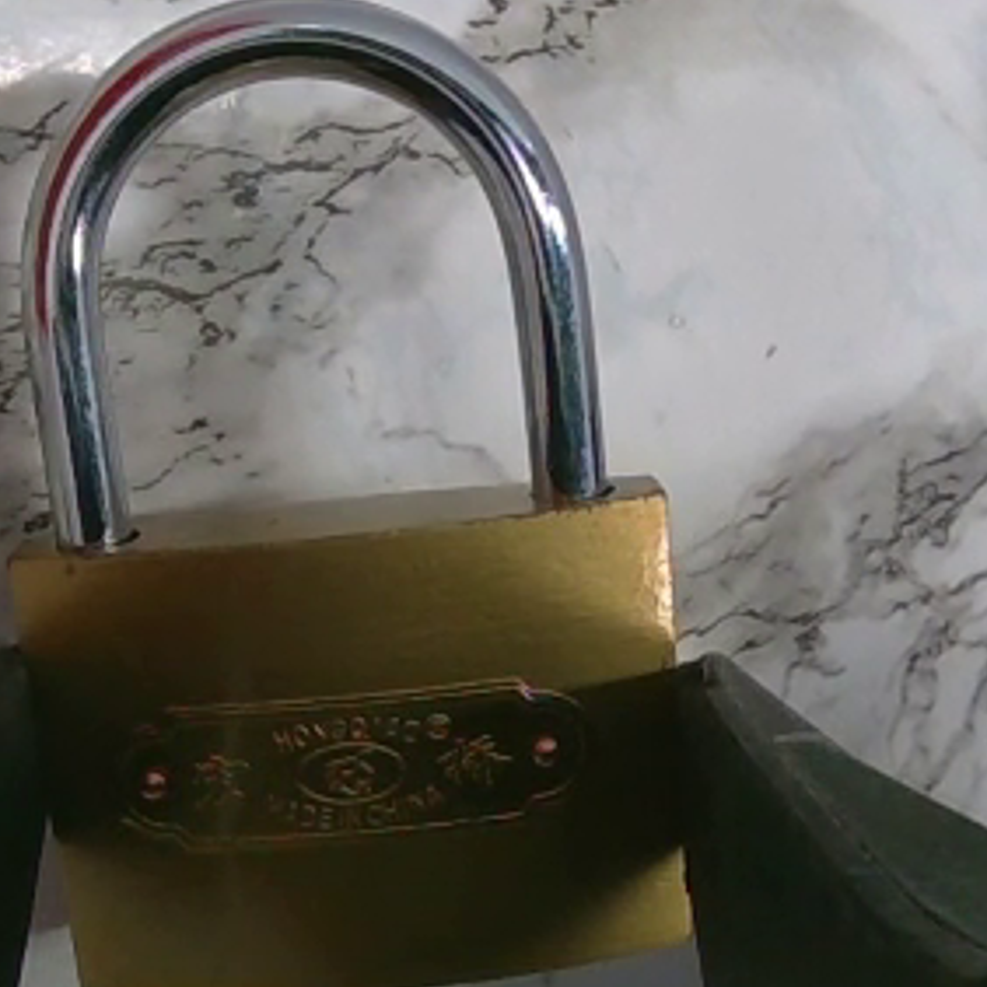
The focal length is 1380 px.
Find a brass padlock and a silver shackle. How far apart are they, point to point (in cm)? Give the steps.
Brass padlock: pixel (362, 729), depth ≈ 13.6 cm
Silver shackle: pixel (316, 36), depth ≈ 13.1 cm
Gap in the image plane ≈ 6.7 cm
Depth gap = 13.6 − 13.1 = 0.5 cm
Distance = √(gap in the image plane² + depth gap²) = √(6.7² + 0.5²) = 6.7 cm
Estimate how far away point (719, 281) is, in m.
0.21
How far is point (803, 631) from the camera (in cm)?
22.8
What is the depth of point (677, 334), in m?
0.20
